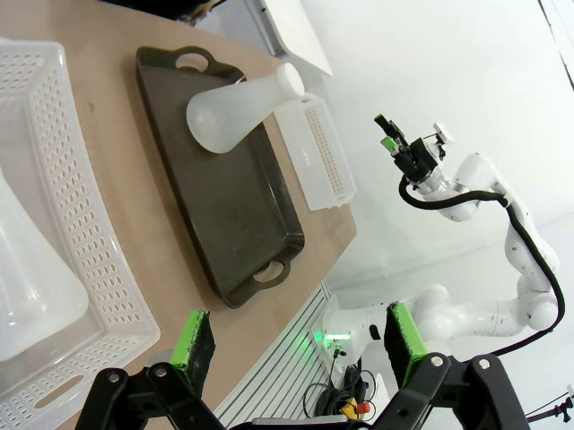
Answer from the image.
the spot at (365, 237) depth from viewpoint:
1.7 meters
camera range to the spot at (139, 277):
0.3 meters
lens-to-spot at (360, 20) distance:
1.3 meters
